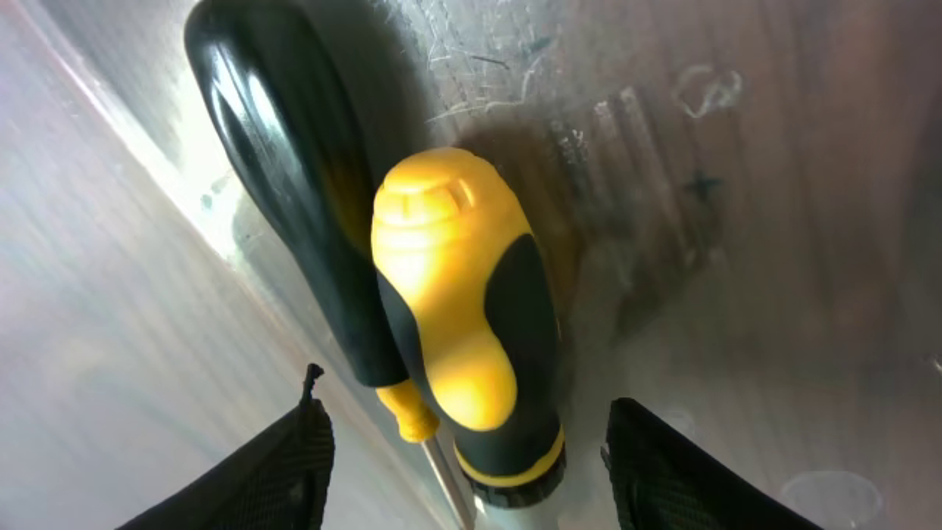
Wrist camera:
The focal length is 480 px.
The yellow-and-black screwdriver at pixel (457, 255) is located 41 mm from the end effector's fingertips.
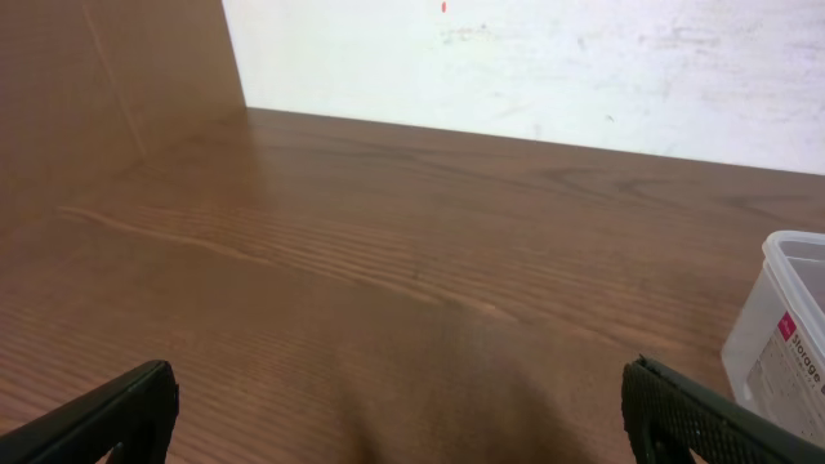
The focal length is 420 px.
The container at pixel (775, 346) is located 235 mm from the end effector's fingertips.
